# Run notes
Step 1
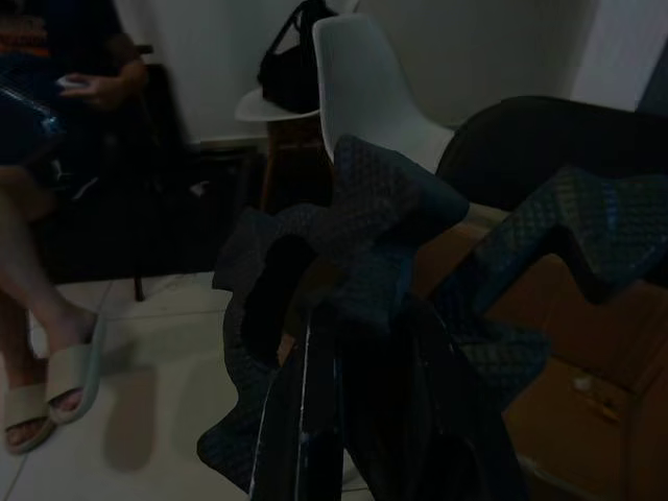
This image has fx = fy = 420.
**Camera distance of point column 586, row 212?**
9.3 centimetres

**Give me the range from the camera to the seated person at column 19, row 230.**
82.7 centimetres

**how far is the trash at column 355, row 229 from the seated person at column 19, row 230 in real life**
96.5 centimetres

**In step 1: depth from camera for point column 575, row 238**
9.2 centimetres

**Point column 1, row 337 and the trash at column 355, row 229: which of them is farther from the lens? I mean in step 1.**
point column 1, row 337

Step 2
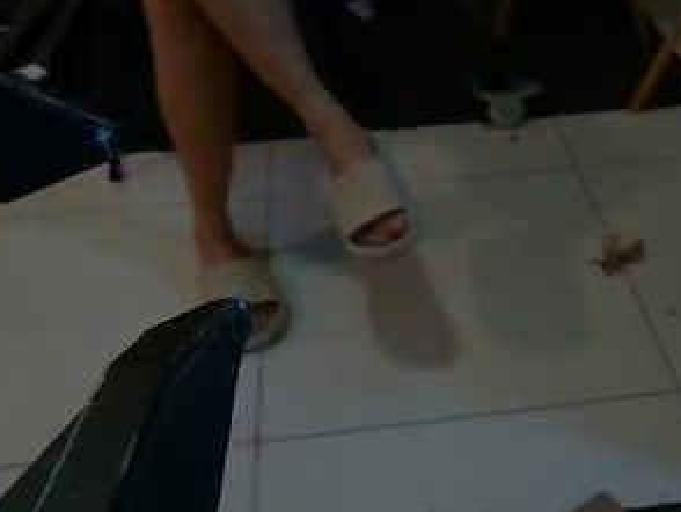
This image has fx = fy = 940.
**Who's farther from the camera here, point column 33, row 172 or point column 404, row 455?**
point column 404, row 455

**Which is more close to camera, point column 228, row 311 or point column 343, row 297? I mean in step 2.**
point column 228, row 311

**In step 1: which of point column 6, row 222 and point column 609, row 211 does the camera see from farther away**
point column 6, row 222

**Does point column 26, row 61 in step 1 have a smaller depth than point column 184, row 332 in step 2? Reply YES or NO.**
NO

